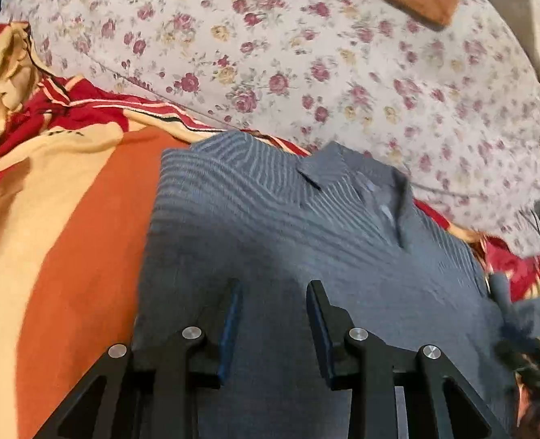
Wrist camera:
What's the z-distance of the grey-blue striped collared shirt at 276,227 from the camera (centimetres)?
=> 16.6 centimeters
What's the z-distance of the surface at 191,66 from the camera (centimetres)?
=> 25.8 centimeters
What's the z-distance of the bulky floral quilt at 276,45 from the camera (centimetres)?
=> 26.4 centimeters
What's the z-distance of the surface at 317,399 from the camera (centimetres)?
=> 9.8 centimeters
